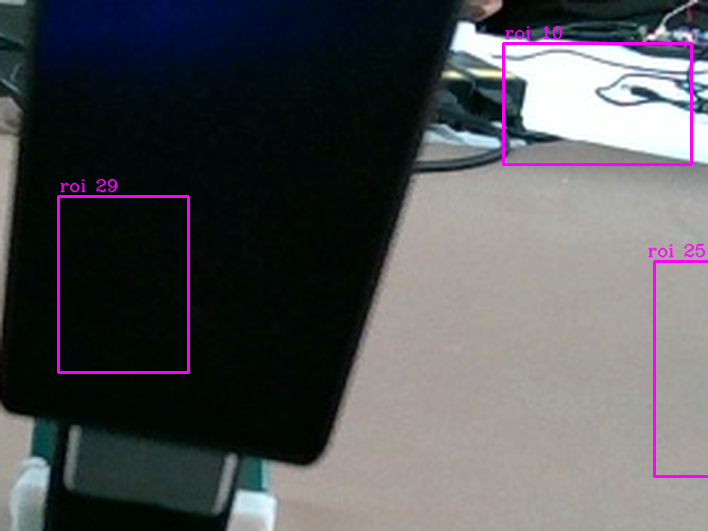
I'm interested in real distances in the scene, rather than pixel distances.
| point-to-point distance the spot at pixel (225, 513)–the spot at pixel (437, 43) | 62 millimeters |
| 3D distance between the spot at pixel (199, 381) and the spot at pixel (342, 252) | 19 millimeters |
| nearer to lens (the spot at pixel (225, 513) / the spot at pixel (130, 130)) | the spot at pixel (130, 130) |
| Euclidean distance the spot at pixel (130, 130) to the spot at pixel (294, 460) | 38 millimeters |
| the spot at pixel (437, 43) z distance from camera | 93 millimeters |
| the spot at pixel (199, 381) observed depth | 102 millimeters |
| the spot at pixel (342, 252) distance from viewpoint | 99 millimeters |
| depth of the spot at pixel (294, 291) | 100 millimeters |
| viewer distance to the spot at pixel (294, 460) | 107 millimeters |
